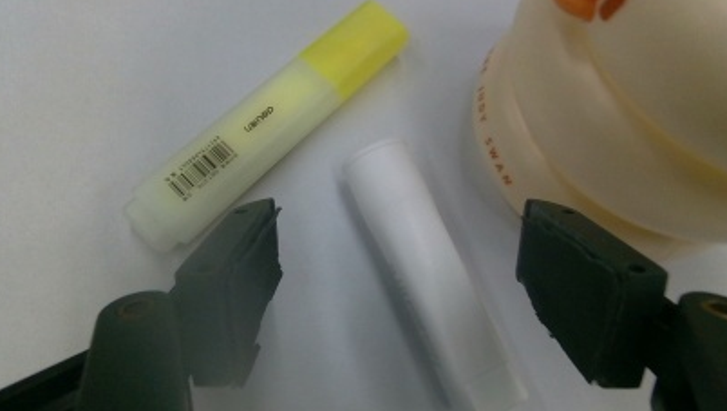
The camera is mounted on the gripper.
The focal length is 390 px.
From this vantage point, how far off is the yellow highlighter seen at 272,131? Reply in plain English.
Approximately 13.5 cm.

From this vantage point, how far off is the white tube seen at 424,283? Reply in plain English.
Approximately 12.0 cm.

From this vantage point, how far off is the cream cup seen at 633,102? Reply in plain English.
Approximately 8.3 cm.

From this vantage point, how far off is the point at 94,28? Reply in plain English.
Approximately 15.9 cm.

From this vantage point, how far off is the point at 420,359? Reply in plain English.
Approximately 13.2 cm.

From this vantage point, how far off is the point at 610,24? Reply in plain English.
Approximately 7.7 cm.

What's the distance from my viewpoint to the point at 51,314? Reply in plain English.
About 12.8 cm.

